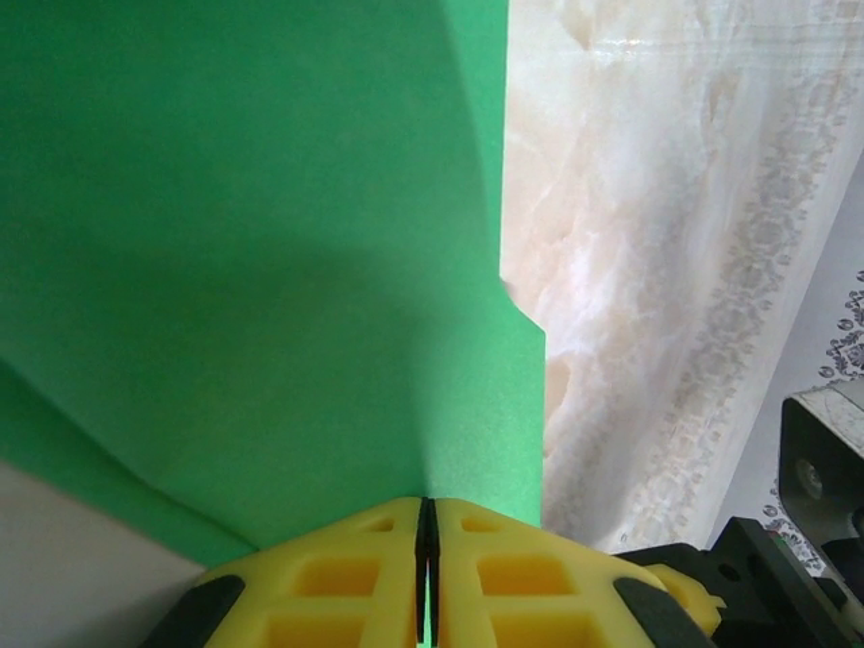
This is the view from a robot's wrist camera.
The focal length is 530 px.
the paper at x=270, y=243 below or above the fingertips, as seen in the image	above
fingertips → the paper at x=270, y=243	5.9 cm
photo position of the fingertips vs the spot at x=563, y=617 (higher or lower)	higher
